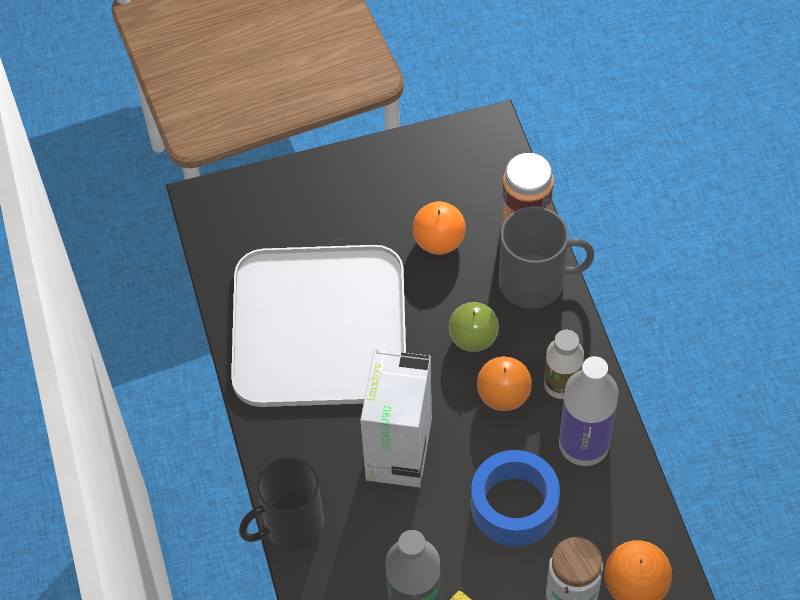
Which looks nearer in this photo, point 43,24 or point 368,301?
point 368,301

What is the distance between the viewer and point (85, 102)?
3707mm

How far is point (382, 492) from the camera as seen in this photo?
220.5 centimetres

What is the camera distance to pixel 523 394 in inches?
87.48

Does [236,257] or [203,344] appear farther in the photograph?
[203,344]

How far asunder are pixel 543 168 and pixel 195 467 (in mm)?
1212

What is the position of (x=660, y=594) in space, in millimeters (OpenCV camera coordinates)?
(306, 346, 2073)

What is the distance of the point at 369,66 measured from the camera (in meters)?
3.152

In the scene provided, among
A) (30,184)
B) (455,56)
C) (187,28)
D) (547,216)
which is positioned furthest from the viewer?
(455,56)

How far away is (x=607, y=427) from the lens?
7.036ft

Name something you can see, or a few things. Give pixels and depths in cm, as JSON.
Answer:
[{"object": "box", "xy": [397, 417], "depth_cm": 207.4}]

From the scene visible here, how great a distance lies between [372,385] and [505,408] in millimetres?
215

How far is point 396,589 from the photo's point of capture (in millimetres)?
2015

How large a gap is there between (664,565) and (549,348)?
312 mm

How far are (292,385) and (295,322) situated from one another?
0.312 ft

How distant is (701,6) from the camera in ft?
12.482

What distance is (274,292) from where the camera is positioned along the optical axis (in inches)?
92.88

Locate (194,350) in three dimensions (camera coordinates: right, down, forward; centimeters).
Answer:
(-39.5, 9.7, 338.5)
